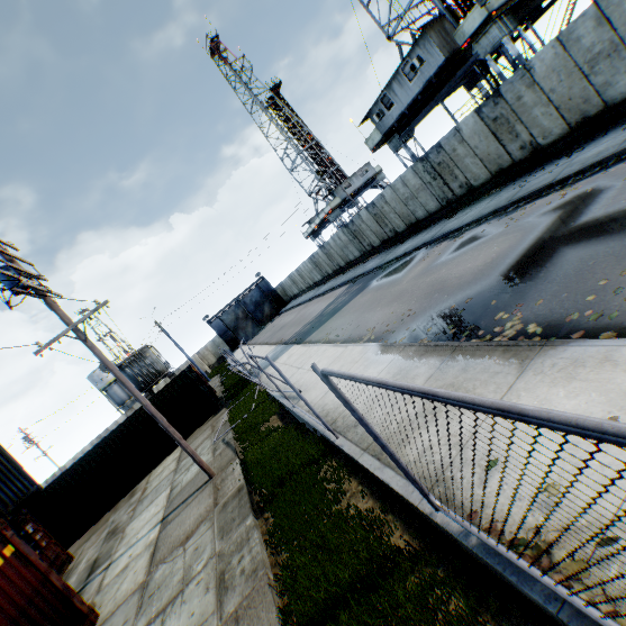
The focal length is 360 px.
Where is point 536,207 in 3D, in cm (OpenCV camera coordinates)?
(691, -329, 1104)

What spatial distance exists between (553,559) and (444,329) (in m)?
5.93

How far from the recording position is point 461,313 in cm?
862

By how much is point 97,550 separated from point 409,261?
17.9 m

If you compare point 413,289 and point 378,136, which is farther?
point 378,136

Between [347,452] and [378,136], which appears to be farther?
[378,136]

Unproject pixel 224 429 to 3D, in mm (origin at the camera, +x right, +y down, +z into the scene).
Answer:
(-3751, 4897, 15385)

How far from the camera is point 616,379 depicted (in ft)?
12.8

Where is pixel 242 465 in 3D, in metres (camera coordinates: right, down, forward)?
(-2.06, 4.41, 10.62)

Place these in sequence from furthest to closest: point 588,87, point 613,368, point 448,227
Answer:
point 448,227 → point 588,87 → point 613,368

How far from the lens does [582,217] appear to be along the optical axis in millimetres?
8186

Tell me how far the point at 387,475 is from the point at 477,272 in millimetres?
6884

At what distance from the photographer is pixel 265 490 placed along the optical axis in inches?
316

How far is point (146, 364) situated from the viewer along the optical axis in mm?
28548

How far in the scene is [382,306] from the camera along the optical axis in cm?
1447

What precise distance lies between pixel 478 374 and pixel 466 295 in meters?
4.05

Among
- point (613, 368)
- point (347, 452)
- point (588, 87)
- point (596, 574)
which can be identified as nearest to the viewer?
point (596, 574)

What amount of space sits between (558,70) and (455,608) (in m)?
15.2

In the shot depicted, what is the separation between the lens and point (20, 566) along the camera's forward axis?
780 centimetres

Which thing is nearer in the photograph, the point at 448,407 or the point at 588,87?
the point at 448,407

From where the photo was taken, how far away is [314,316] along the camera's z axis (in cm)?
2618

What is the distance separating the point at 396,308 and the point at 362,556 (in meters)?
9.28

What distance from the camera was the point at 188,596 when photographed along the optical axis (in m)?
6.51
